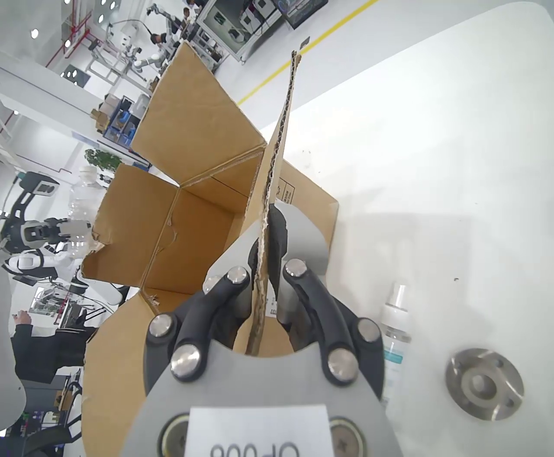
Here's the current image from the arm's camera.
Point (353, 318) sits 7.3 cm from the camera.
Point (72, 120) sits 493.3 cm from the camera.
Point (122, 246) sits 37.9 cm from the camera.
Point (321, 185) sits 37.0 cm from the camera.
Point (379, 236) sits 26.5 cm from the camera.
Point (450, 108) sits 24.8 cm from the camera.
